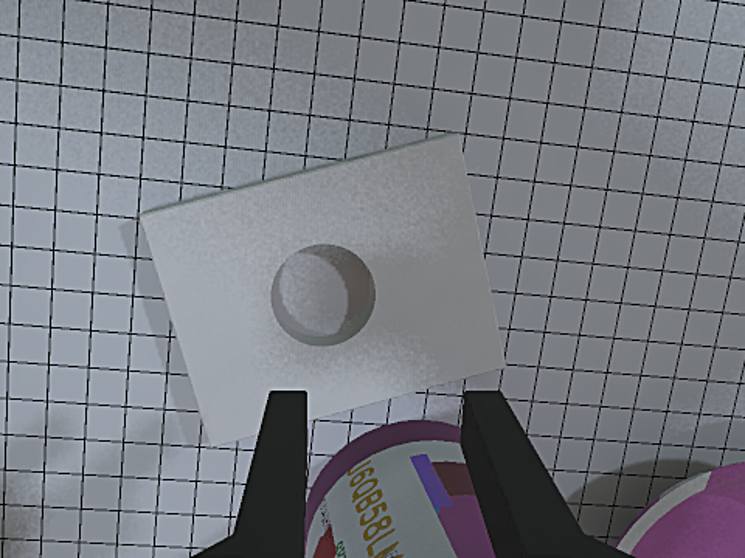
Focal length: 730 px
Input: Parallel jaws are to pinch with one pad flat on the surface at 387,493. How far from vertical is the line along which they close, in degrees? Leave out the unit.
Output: 90
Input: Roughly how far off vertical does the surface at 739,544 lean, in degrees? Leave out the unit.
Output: 90
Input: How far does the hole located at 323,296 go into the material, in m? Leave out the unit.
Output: 0.010
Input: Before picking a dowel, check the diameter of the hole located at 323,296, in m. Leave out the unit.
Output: 0.028
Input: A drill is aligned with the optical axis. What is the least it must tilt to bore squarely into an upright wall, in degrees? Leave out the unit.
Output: 75
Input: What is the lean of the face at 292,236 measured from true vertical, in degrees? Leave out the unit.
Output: 90
